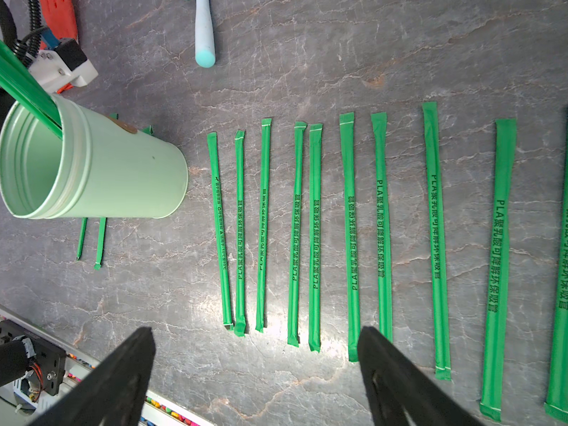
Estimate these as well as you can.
From the fingertips, the distance to the mint-green cup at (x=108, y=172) comes to 206 mm.
